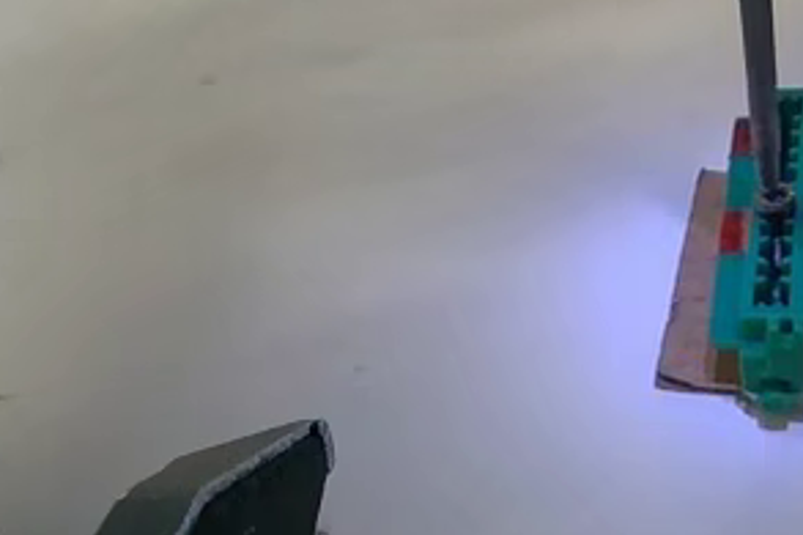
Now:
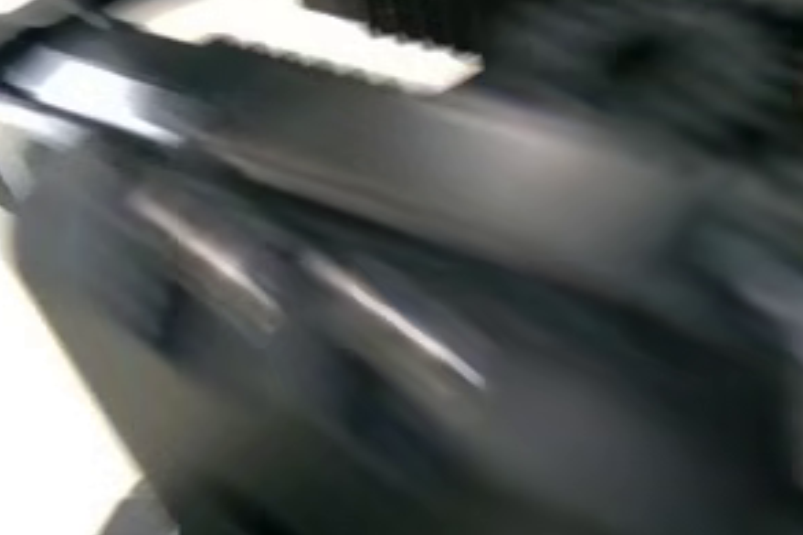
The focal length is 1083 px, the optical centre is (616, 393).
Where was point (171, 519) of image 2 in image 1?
on the gripper
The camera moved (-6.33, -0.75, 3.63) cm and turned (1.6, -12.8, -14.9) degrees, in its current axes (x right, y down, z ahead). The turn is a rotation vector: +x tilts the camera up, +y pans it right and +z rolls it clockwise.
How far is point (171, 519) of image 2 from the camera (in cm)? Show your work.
In image 1: it moves with the camera, so can't triangulate
Depth ≈ 7.0 cm
